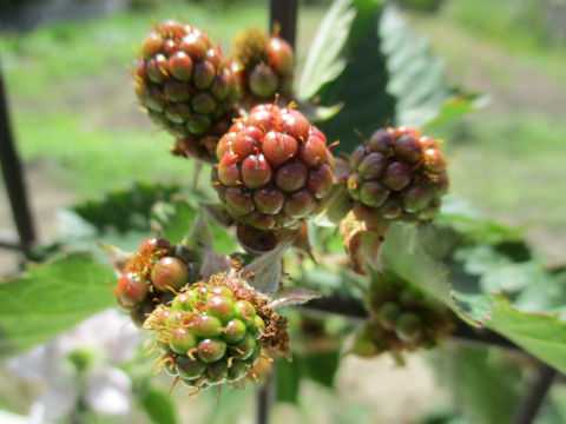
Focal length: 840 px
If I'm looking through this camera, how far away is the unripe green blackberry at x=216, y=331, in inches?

roughly 4.8in

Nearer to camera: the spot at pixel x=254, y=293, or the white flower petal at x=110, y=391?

the spot at pixel x=254, y=293

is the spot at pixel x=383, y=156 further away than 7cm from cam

yes

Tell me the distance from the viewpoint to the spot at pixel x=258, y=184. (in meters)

roughly 0.131m

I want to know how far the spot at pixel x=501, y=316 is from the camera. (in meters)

roughly 0.143m

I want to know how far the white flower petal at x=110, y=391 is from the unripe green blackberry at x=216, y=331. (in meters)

roughly 0.083m

